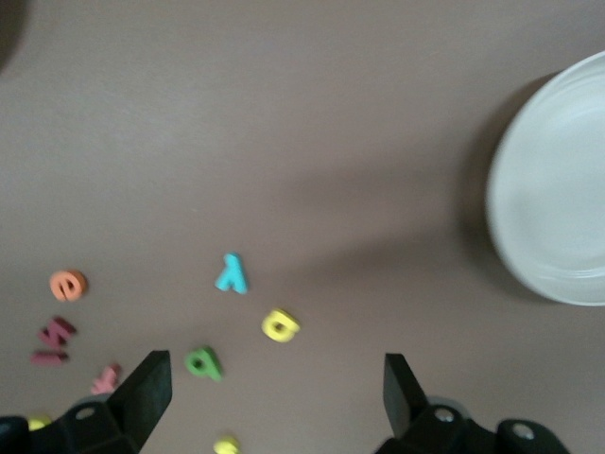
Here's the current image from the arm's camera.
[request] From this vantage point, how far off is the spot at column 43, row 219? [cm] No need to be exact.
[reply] Around 31cm
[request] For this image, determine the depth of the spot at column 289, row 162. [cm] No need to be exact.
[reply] Around 30cm
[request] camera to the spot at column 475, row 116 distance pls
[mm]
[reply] Around 288mm
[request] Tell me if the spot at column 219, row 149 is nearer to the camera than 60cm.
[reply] Yep
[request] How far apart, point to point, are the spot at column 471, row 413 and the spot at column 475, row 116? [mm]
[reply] Around 276mm
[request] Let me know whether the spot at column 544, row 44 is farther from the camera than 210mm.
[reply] Yep
